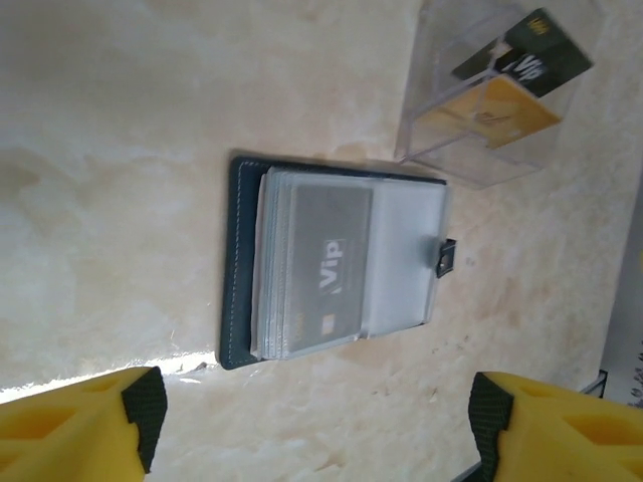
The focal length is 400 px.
TCP approach distance the black Vip card near x=531, y=55:
19 cm
the black Vip card near x=531, y=55 left-right offset from the gripper axis:
13 cm right
Image-frame vertical shift to point the gripper at the black Vip card near x=531, y=55:
up
